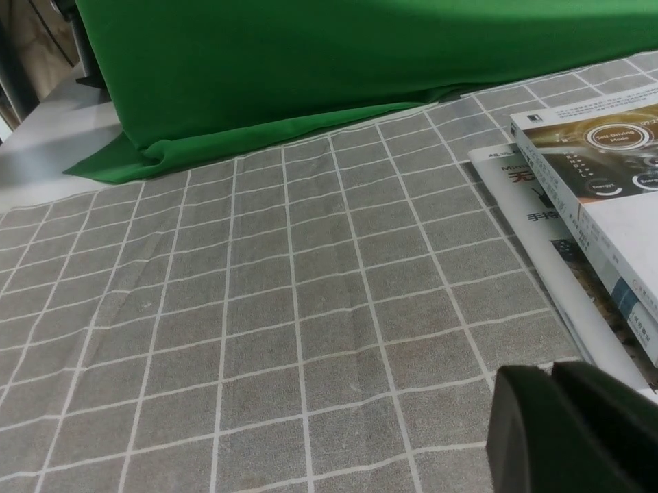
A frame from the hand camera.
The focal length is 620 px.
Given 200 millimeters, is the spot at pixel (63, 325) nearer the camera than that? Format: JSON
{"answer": false}

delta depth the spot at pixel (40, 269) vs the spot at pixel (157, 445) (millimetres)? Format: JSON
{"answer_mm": 185}

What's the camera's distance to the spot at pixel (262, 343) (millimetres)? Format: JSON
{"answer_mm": 362}

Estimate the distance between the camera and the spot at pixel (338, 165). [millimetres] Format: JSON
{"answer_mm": 525}

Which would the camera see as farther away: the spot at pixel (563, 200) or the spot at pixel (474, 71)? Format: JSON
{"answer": "spot at pixel (474, 71)"}

